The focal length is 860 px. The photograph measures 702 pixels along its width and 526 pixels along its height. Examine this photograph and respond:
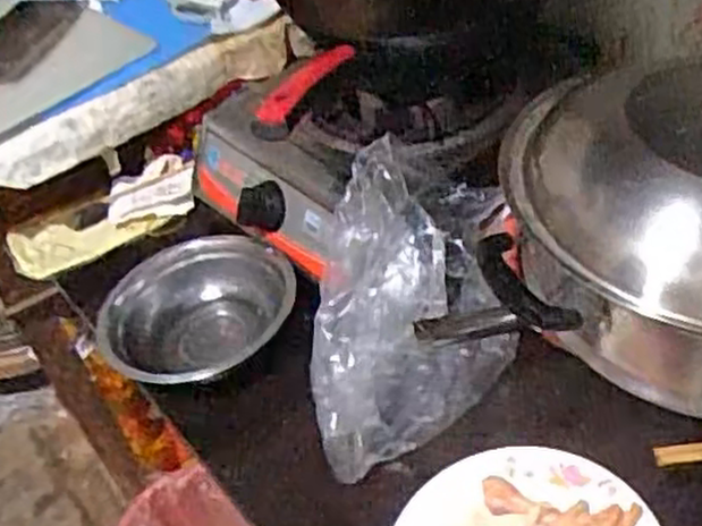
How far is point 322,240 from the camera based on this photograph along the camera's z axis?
2.687 ft

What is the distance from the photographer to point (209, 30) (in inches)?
38.54

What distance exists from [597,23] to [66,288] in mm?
668

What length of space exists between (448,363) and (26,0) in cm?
68.5

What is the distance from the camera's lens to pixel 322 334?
682 millimetres

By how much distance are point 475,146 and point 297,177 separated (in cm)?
18.0

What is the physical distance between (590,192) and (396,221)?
16.1cm

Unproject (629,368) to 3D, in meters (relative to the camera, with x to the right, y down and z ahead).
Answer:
(0.206, 0.078, 0.620)

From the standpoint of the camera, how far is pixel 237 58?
97.9 cm

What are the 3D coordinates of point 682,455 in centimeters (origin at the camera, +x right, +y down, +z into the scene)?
(23.2, 13.5, 58.8)

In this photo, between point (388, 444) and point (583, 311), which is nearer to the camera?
point (583, 311)

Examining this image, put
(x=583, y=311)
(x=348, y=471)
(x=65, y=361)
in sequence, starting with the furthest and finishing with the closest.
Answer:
1. (x=65, y=361)
2. (x=348, y=471)
3. (x=583, y=311)

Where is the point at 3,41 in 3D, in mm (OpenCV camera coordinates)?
(-384, -248, 997)

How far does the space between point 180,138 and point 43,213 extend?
17.7 centimetres

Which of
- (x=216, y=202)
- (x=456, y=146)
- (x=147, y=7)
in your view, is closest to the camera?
(x=456, y=146)

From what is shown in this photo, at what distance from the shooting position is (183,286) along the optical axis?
2.836 ft

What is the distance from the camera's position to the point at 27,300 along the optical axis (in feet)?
3.38

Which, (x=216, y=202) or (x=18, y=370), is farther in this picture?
(x=18, y=370)

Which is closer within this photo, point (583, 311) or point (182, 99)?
point (583, 311)

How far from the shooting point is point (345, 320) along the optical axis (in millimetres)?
682

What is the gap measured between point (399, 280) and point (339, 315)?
0.06 metres

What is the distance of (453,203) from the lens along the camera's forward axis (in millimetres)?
764

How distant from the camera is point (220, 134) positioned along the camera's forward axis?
903mm
